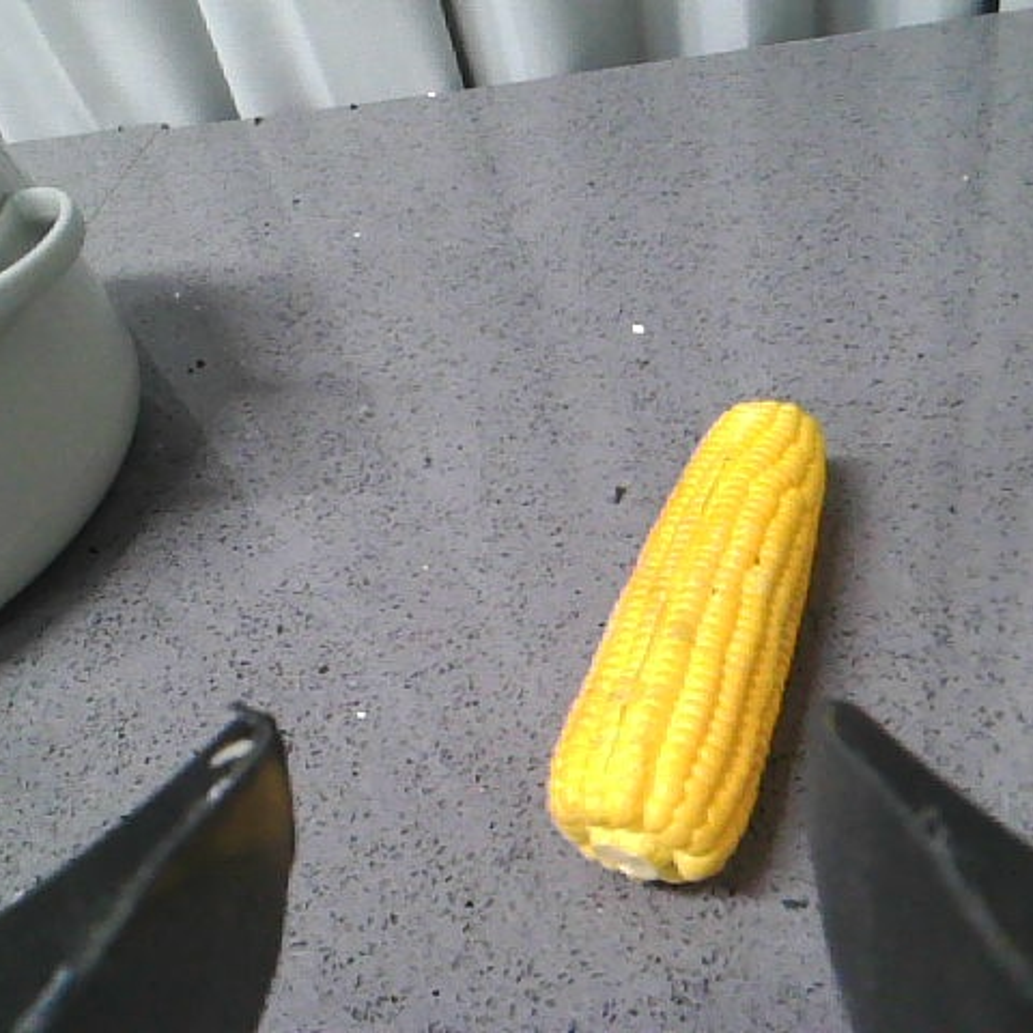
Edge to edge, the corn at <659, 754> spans 2 inches.
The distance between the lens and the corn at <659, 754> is 10 inches.
